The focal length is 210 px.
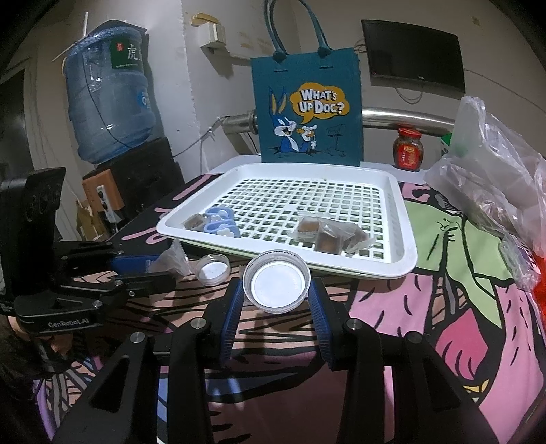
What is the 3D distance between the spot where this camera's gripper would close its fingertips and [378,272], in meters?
0.09

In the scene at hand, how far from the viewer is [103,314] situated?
0.308 feet

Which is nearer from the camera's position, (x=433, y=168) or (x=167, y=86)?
(x=433, y=168)

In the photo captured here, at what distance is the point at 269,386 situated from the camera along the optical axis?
120 mm

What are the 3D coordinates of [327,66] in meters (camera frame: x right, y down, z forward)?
(0.119, -0.367, 0.356)

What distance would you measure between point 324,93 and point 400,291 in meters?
0.44

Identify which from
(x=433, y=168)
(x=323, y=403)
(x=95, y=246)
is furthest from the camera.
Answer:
(x=433, y=168)

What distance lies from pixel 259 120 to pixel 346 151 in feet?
0.76

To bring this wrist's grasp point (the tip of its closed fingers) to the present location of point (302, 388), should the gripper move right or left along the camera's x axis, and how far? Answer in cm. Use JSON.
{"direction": "right", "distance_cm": 1.9}

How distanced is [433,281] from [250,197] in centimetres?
29.8

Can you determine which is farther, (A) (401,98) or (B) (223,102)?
(A) (401,98)

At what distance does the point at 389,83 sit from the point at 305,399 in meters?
1.71

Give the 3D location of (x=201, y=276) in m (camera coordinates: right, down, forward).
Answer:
(-0.081, 0.052, 0.219)

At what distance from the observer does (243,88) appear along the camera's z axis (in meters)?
0.67

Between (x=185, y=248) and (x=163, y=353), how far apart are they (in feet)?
0.73

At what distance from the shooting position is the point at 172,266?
0.16 m

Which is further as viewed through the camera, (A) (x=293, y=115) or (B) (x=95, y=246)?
(A) (x=293, y=115)

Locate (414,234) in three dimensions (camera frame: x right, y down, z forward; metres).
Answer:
(0.186, 0.007, 0.236)

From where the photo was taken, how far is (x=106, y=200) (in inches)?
15.84

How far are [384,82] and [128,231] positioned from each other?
5.530ft

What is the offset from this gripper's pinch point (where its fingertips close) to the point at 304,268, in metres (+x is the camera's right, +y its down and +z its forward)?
(0.018, -0.012, 0.000)

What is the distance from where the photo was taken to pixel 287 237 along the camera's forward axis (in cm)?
24.6

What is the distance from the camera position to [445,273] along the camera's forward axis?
0.17 metres

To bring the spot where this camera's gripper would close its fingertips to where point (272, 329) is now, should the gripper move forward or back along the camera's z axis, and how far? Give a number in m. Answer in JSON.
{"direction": "forward", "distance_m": 0.033}

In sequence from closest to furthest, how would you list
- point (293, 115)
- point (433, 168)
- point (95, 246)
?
1. point (95, 246)
2. point (433, 168)
3. point (293, 115)

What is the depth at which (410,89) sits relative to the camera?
1.02m

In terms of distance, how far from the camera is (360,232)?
0.21 metres
